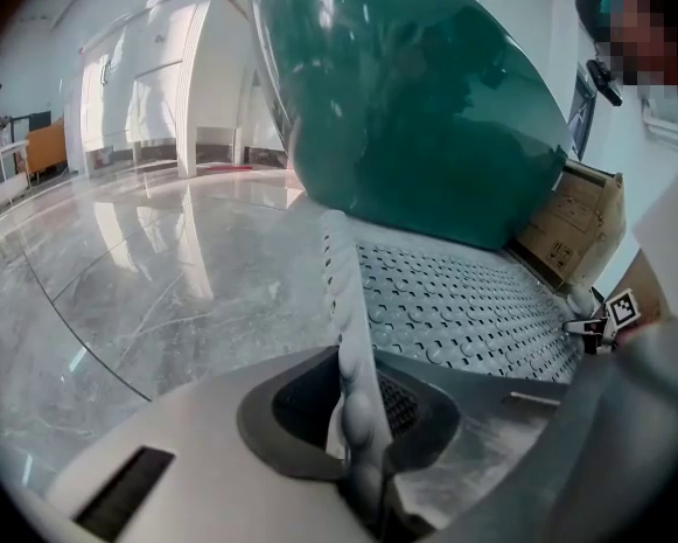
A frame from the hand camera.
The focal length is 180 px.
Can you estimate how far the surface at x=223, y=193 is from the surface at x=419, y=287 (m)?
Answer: 0.529
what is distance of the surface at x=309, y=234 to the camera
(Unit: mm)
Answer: 323
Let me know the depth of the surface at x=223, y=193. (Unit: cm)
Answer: 41.3
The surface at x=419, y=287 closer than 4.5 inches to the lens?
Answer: No
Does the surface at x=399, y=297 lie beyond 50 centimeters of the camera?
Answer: No
